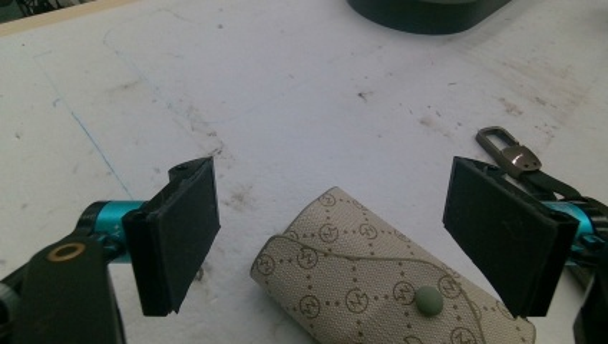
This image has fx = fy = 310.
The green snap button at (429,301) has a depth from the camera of 11.4 centimeters.
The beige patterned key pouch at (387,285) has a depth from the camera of 11.9 centimeters.
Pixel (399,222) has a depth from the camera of 17.1 centimeters.
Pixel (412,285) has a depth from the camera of 11.8 centimeters.
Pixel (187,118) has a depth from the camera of 21.2 centimeters.
